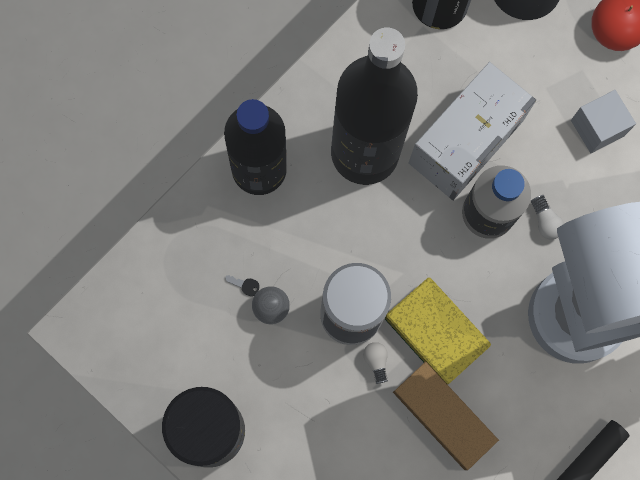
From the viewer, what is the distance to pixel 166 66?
1.885m

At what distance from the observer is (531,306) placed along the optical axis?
114.6 centimetres

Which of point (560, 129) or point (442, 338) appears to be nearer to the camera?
point (442, 338)

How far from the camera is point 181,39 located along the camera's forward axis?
1.897 metres

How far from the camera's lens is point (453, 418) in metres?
1.116

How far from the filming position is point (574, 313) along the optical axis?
1.040 m

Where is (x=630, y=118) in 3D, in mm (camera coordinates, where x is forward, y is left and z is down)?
(1169, -334, -131)

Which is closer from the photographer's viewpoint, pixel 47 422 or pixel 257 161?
pixel 257 161

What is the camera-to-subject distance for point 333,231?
118.0 cm

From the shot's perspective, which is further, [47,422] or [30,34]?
[30,34]

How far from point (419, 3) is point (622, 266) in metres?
0.491

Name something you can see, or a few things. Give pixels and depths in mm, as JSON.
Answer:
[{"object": "key", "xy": [245, 285], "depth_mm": 1161}, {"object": "sponge", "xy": [437, 330], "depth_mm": 1133}]

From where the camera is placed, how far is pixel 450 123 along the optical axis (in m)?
1.134

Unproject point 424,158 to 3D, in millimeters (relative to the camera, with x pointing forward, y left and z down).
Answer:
(1145, -110, -86)

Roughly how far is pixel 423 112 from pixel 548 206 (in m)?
0.173

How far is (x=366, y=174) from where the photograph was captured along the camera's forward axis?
1152 mm

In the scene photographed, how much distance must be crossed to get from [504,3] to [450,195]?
232mm

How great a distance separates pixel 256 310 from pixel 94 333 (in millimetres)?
176
